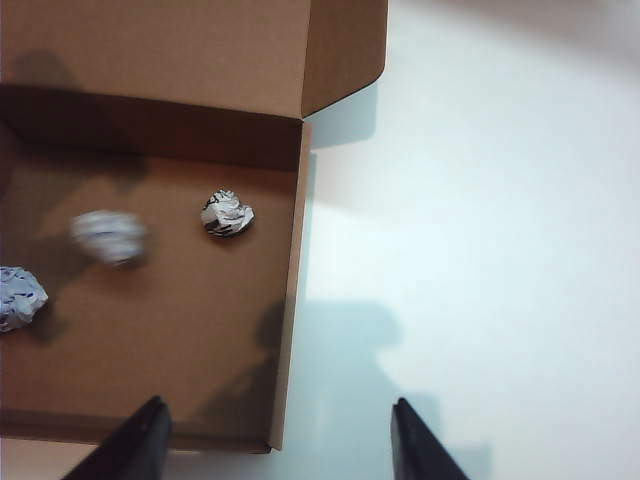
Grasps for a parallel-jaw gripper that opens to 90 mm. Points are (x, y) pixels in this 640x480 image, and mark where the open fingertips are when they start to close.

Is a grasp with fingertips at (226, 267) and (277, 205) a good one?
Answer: No

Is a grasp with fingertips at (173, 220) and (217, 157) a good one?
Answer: No

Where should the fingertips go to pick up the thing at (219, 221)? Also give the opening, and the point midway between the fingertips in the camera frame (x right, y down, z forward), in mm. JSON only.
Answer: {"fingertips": [[205, 241], [247, 198]], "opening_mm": 41, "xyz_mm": [-67, -13, 308]}

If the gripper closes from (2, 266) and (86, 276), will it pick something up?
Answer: No

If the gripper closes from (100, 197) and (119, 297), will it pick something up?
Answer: Yes

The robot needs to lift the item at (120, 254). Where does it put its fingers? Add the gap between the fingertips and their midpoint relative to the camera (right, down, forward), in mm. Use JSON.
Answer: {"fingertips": [[80, 269], [147, 212]], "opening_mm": 53, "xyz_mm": [-136, 1, 294]}

